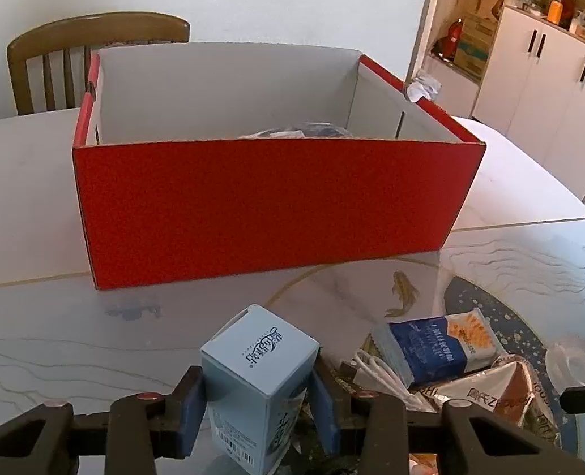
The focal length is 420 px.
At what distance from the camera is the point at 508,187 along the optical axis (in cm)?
49.3

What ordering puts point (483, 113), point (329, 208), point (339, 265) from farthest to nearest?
point (483, 113) > point (339, 265) > point (329, 208)

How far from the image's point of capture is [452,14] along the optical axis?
8.486 feet

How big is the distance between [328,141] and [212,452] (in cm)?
18.1

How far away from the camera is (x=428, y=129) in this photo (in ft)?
1.126

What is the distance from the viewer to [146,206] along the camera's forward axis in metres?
0.228

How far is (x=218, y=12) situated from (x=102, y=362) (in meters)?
1.048

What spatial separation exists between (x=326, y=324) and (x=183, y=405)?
17.9 cm

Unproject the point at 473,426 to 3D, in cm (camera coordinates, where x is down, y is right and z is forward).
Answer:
(4.2, 4.2, 8.3)

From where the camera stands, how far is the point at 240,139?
22.0 centimetres

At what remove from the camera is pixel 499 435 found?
0.078 metres

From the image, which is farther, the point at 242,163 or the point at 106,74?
the point at 106,74

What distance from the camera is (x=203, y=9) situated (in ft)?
3.250

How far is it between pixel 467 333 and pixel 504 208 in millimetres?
242

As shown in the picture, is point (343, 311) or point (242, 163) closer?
point (242, 163)

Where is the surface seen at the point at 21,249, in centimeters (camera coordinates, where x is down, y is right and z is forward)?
(0.5, -20.5, 27.5)

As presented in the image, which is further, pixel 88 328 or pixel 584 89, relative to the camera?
pixel 584 89

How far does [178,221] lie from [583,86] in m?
2.266

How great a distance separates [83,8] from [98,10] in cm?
4.0

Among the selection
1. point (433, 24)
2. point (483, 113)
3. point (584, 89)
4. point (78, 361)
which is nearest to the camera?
point (78, 361)

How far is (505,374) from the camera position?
0.221 m

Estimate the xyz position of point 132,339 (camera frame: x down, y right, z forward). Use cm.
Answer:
(6.0, -9.5, 23.5)

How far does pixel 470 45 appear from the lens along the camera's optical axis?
2.407 metres
